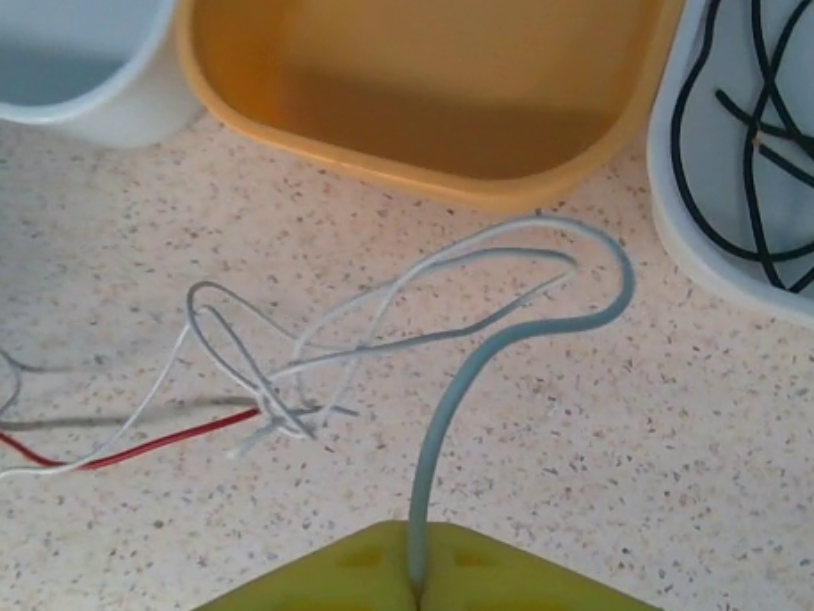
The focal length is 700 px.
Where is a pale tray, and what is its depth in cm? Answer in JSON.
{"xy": [718, 166], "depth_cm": 26.0}
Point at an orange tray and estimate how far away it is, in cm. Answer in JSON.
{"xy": [444, 9], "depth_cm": 29.0}
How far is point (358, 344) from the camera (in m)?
0.279
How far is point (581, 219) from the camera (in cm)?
27.1
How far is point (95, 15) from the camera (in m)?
0.321
